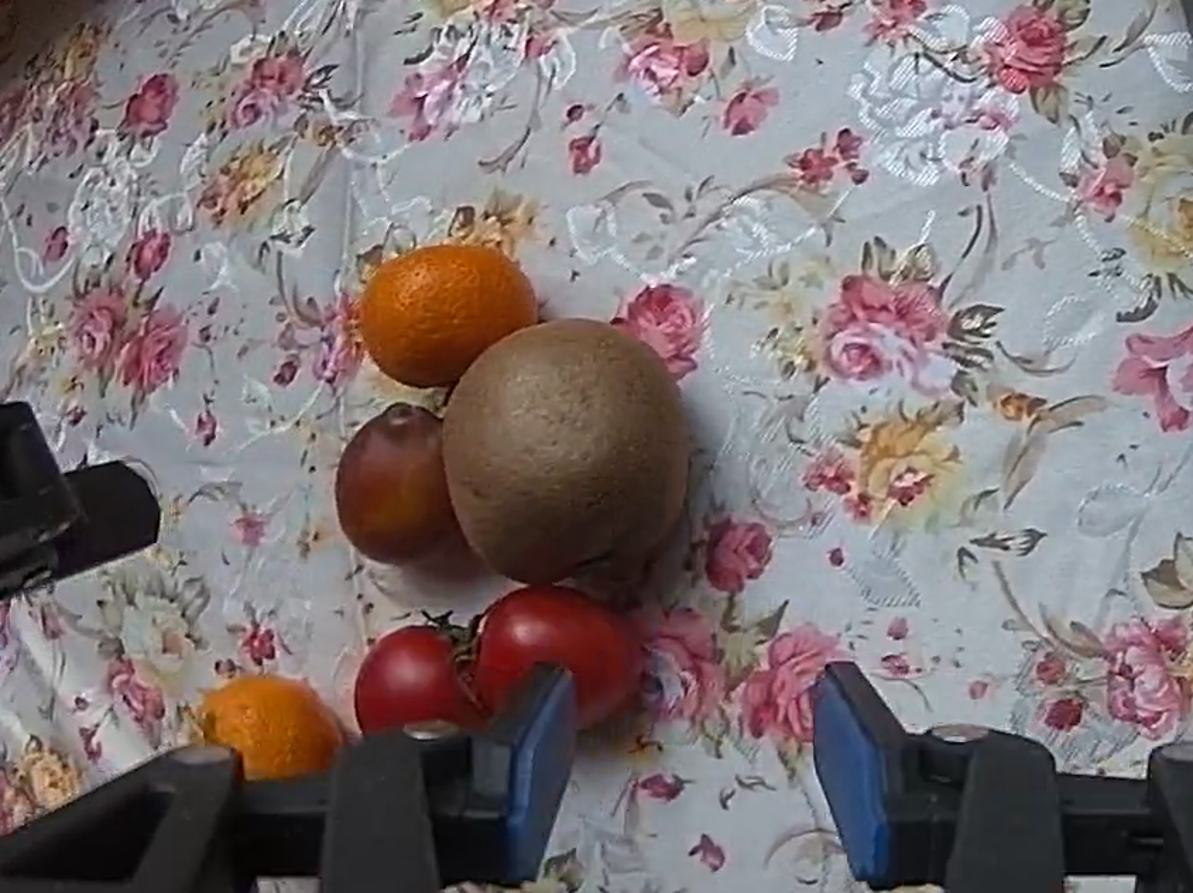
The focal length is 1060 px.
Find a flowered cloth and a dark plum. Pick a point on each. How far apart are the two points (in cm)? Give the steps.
Flowered cloth: at (891, 294), depth: about 23.0 cm
Dark plum: at (394, 480), depth: about 22.7 cm
Gap across the image: about 11.8 cm
Depth gap = 23.0 - 22.7 = 0.3 cm
Distance = sqrt(gap across the image^2 + depth gap^2) = sqrt(11.8^2 + 0.3^2) = 11.8 cm
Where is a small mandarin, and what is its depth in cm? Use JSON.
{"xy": [273, 721], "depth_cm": 23.2}
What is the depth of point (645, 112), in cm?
25.3
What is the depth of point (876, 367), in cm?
22.9
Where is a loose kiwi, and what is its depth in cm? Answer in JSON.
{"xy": [566, 446], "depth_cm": 20.4}
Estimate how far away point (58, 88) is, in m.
0.323
